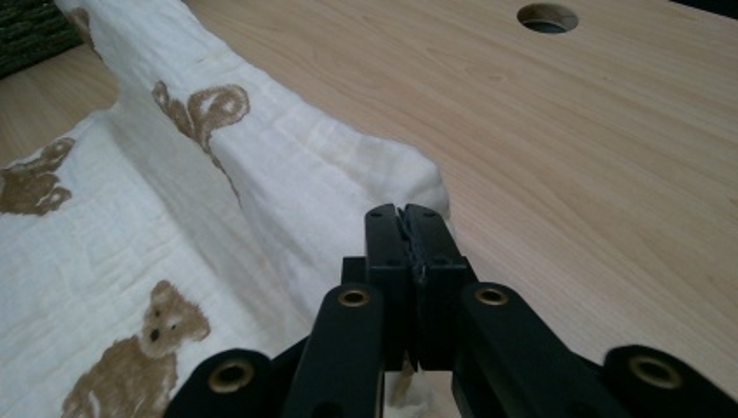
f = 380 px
Question: What's the additional depth of point <171, 183> compared with point <133, 67>, in centimeters?
Answer: 4.7 centimeters.

Question: What's the z-distance of point <378, 188> from the camera, in centimeters?
Answer: 12.0 centimeters.

Question: Where along the depth axis is point <489, 274>, counting from the camera, in centimeters?
Answer: 19.0 centimeters.

Question: Find the distance between point <239, 108> and the camera. (in centimeters)
Answer: 14.6 centimeters.

